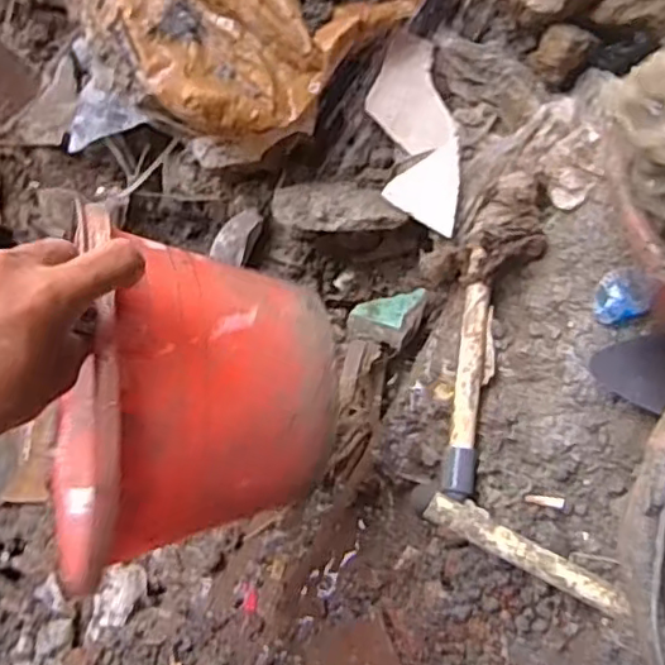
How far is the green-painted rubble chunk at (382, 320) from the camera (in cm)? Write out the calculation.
Edge pixels: (347, 319), (421, 319)
Real size: about 7.8 cm
Size in pixels = 421 - 347 = 74 px
Focal length: about 740 px
Depth = focal length * real size / size in pixels = 740 * 7.8 / 74 = 78.0 cm
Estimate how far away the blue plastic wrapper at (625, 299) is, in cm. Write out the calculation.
Edge pixels: (622, 270), (622, 328)
Real size: about 4.9 cm
Size in pixels = 328 - 270 = 58 px
Depth = focal length * real size / size in pixels = 740 * 4.9 / 58 = 62.5 cm
